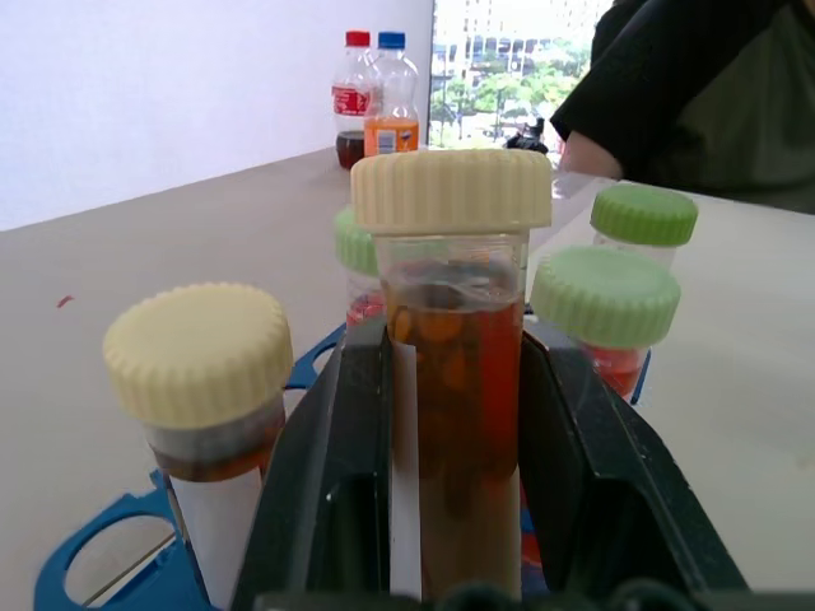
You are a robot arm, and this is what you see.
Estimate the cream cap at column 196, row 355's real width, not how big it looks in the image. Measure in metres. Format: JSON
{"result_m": 0.033}
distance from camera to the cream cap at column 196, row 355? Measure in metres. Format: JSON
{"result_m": 0.089}
